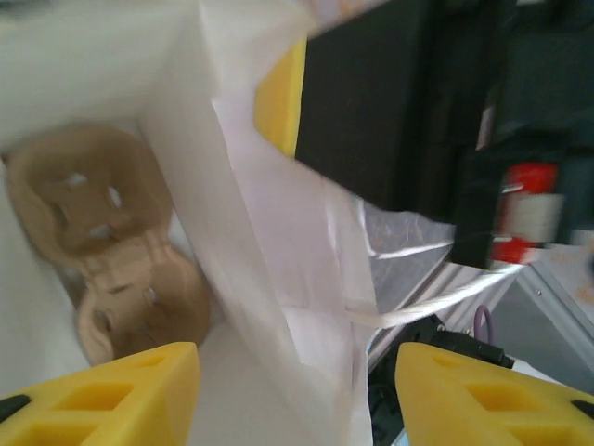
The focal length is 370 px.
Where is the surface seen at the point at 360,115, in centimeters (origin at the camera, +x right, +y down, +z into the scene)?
(1.9, -3.0, 10.2)

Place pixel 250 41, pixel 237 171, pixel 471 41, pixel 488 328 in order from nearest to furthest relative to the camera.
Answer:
pixel 471 41, pixel 250 41, pixel 237 171, pixel 488 328

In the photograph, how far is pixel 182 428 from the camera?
8.2 cm

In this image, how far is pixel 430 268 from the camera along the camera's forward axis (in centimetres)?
49.8

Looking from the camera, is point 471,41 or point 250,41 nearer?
point 471,41

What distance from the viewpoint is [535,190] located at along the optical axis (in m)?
0.07

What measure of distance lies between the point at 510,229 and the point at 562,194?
0.43 inches

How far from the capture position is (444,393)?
66mm

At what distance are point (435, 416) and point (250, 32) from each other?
0.446 feet

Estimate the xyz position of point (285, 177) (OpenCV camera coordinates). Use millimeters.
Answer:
(-3, -19, 149)

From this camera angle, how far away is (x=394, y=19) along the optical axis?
0.309 ft

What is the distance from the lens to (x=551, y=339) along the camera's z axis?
21.04 inches

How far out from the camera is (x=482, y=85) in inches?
3.70

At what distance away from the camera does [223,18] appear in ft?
0.46

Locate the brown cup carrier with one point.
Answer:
(102, 242)

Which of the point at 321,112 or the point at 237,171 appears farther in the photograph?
the point at 237,171

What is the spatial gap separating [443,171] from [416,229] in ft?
1.42
